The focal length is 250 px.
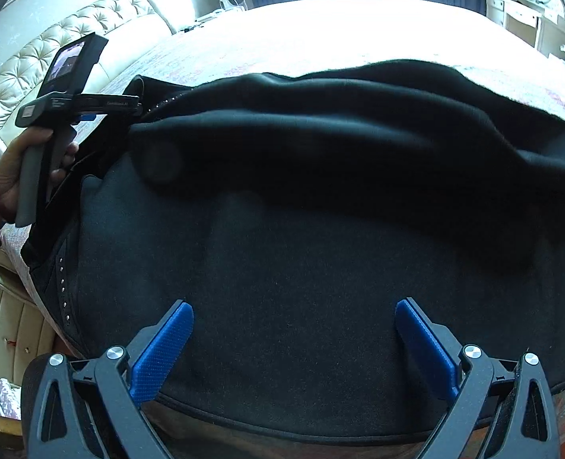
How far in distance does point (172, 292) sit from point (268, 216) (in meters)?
0.079

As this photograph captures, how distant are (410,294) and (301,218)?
0.077 meters

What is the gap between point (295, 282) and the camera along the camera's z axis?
128mm

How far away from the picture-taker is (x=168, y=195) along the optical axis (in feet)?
0.583

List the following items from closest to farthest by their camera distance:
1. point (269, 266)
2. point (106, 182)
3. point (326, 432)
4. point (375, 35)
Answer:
point (326, 432) → point (269, 266) → point (106, 182) → point (375, 35)

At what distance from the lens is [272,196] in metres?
0.156

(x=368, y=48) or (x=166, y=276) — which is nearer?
(x=166, y=276)

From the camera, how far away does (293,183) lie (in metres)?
0.157

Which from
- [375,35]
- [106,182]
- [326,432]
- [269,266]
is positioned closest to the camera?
[326,432]

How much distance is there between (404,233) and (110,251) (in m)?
0.212

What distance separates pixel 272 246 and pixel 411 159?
9.8cm

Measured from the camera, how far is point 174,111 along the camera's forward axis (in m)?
0.195

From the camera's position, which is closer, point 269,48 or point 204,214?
point 204,214

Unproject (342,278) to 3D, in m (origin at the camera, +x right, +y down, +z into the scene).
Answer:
(0.031, 0.026, 0.123)

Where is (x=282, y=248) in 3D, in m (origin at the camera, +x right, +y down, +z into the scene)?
(0.000, 0.011, 0.139)

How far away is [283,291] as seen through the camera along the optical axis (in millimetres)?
127

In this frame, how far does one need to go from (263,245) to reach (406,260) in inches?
3.21

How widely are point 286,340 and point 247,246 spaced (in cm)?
5.9

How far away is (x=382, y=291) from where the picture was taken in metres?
0.115

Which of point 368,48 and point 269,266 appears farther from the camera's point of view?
point 368,48

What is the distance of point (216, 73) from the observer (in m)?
0.327

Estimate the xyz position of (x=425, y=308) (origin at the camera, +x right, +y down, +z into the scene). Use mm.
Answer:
(73, 41, 105)

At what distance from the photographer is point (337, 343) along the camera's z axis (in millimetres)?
108
